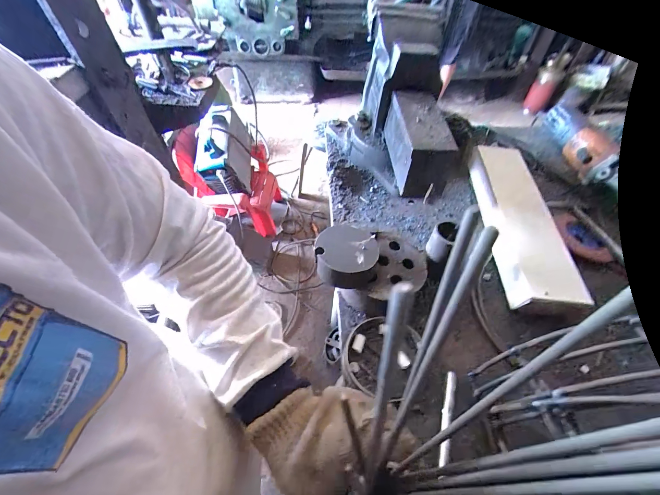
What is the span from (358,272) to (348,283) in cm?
2.2

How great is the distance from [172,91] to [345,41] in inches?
66.53

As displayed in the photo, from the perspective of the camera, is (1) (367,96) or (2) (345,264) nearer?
(2) (345,264)

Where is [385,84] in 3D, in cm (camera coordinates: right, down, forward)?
(8.5, -25.2, 46.0)

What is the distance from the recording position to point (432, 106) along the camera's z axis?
0.422 metres

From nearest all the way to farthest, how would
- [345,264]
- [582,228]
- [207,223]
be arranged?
[207,223], [345,264], [582,228]

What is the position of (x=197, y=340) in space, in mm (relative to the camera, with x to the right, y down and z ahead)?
(-120, 84, 268)

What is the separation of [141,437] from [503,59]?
2.779 metres

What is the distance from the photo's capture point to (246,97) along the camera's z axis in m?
2.393

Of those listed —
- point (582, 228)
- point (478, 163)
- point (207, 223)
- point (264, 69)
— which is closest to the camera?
point (207, 223)

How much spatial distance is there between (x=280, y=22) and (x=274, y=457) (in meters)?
2.266

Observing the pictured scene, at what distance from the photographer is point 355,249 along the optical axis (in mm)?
340

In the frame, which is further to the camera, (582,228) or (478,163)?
(478,163)

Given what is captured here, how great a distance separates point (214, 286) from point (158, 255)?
55 millimetres

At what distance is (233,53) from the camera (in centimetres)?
228.9

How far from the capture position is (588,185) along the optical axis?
1.657 ft

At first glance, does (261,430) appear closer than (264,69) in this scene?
Yes

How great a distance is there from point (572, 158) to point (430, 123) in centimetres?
33.3

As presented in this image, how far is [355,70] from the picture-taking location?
2350 mm

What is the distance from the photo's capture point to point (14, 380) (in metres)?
0.132

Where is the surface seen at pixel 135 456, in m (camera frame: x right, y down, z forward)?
(-0.126, 0.135, 0.193)

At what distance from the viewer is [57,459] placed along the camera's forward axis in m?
0.154

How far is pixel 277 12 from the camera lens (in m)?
1.820
